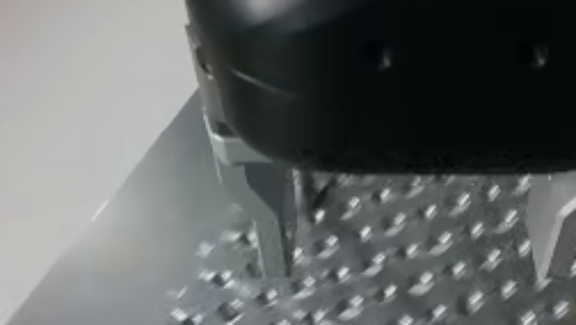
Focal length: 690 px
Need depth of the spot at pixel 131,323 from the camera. 26.1cm
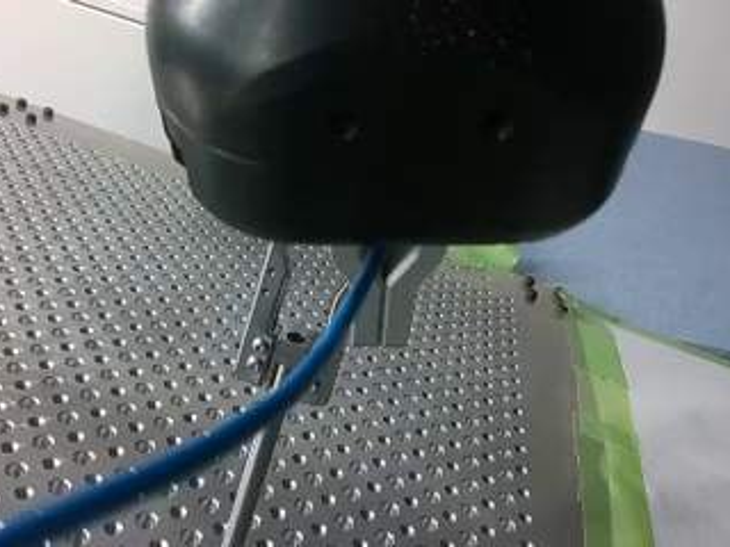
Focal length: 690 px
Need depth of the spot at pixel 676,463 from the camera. 46.4cm
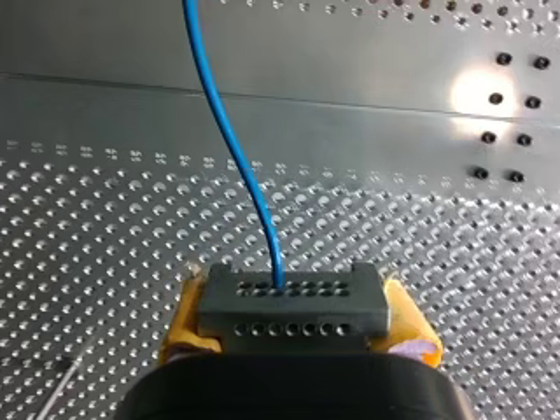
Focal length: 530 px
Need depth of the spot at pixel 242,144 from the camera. 43.4cm
